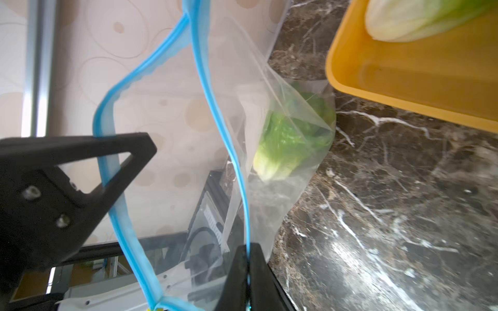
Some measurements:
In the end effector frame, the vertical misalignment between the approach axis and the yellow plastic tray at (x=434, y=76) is 7.3 centimetres up.
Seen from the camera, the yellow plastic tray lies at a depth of 21.8 centimetres.
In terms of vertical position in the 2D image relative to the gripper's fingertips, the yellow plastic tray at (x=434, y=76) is further up.
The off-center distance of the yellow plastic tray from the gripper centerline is 23.3 centimetres to the right.
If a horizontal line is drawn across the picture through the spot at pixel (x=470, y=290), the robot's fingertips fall above it.
